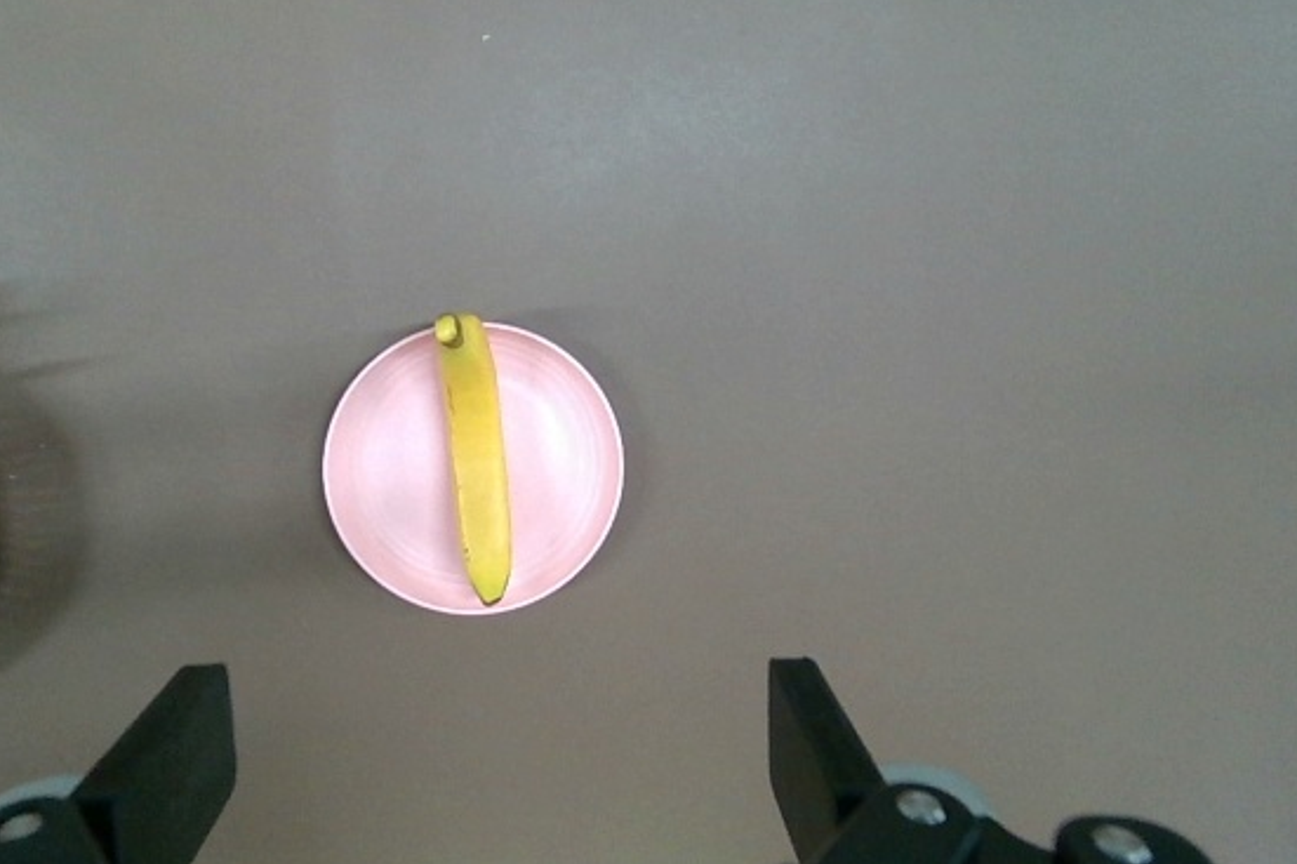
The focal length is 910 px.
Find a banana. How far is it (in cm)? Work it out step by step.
Pixel: (476, 462)
Endpoints: (461, 314), (494, 604)
Size in the image = sqrt((494 - 461)^2 + (604 - 314)^2) = 292 px
True size: about 19.5 cm
Depth = focal length * true size / size in the image = 910 * 19.5 / 292 = 60.8 cm
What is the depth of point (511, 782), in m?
0.658
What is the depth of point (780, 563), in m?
0.654
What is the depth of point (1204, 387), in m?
0.664
